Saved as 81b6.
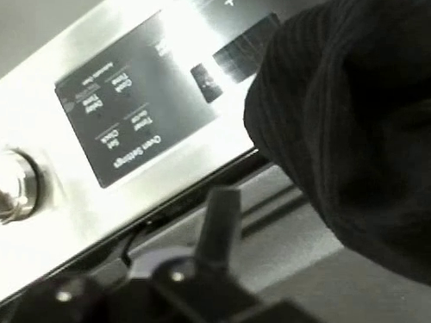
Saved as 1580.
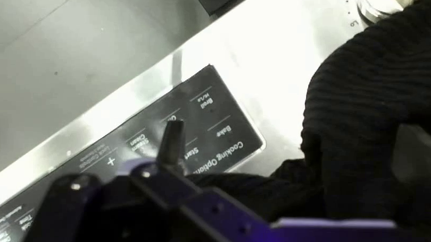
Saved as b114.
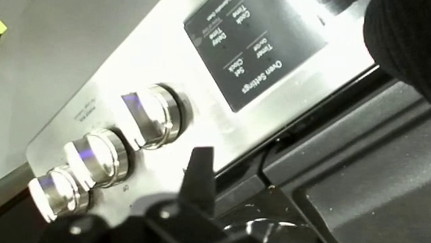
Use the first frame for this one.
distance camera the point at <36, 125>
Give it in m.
0.443m

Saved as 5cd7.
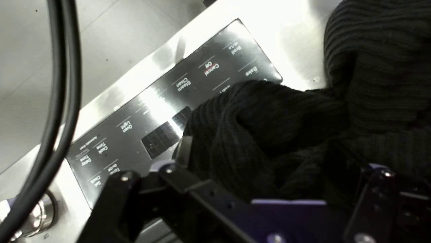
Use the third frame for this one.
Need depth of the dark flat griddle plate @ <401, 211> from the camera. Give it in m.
0.300m

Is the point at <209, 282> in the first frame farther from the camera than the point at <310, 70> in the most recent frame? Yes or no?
No

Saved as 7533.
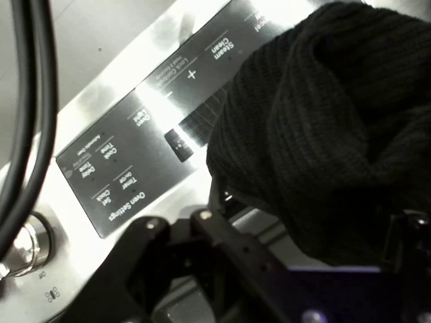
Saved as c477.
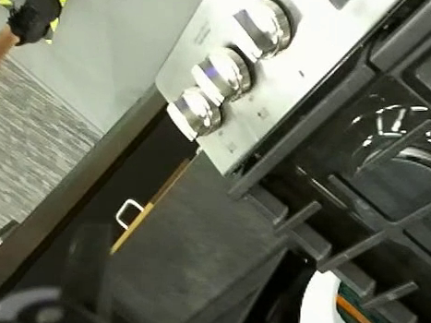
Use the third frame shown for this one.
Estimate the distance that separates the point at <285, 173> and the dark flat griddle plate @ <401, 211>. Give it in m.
0.076m

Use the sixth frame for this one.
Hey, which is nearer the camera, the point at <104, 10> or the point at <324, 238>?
The point at <324, 238>

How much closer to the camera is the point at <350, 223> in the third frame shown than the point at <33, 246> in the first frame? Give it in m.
0.122m

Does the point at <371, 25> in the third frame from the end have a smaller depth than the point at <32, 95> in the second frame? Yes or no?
Yes

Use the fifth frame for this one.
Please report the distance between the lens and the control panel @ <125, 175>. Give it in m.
0.256m

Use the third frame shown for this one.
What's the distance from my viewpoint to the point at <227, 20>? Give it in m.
0.346m

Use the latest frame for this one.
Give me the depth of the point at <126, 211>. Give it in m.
1.236m

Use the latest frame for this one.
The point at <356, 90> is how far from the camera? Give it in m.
0.526m

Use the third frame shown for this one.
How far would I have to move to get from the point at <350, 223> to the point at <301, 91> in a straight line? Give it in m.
0.094m

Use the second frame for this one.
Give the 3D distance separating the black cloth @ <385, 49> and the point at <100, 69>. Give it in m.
1.120m

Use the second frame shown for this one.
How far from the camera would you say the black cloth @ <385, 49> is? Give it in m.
0.228m

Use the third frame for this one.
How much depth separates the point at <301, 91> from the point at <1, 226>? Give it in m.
0.737m

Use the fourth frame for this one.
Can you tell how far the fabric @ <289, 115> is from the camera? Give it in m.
0.166m

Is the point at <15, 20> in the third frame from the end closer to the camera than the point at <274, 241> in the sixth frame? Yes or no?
No

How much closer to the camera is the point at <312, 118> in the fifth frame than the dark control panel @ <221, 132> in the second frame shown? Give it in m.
0.175m

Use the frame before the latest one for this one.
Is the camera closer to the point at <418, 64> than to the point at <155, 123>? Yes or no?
Yes

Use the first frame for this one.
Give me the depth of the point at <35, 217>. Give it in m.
0.446m

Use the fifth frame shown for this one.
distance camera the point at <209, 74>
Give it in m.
0.229m

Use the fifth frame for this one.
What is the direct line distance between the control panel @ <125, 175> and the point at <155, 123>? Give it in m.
0.047m

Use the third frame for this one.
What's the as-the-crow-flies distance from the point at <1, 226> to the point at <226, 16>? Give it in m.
0.885m

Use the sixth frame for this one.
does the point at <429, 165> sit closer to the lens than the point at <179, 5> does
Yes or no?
Yes

